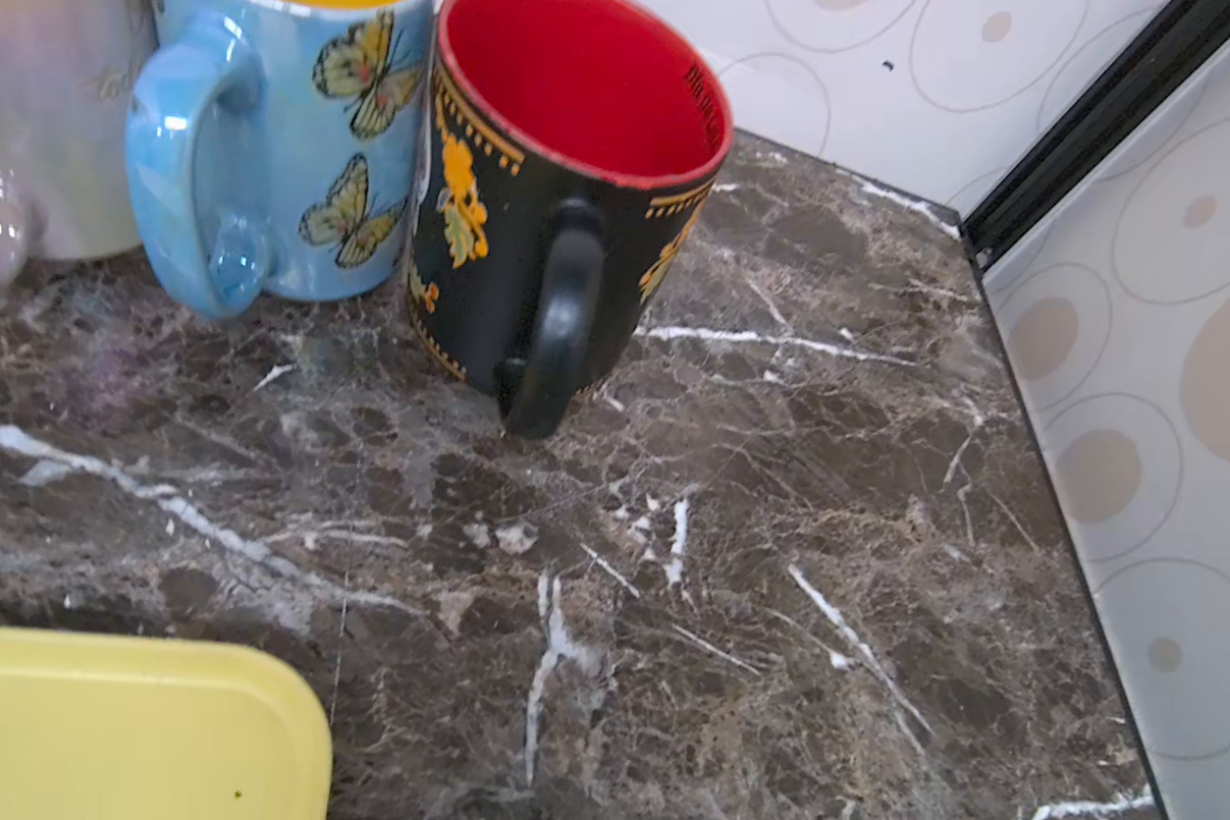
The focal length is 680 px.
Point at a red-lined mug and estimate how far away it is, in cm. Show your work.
Location: (563, 198)
Edges: (431, 140), (668, 269)
Size in pixels = sqrt((668 - 431)**2 + (269 - 140)**2) = 270 px
Real size ~ 8.9 cm
Depth = focal length * real size / size in pixels = 680 * 8.9 / 270 = 22.4 cm
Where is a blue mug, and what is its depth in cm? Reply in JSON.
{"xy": [287, 144], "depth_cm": 21.7}
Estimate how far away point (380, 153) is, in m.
0.24
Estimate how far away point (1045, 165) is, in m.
0.49
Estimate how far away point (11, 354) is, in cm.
23.5
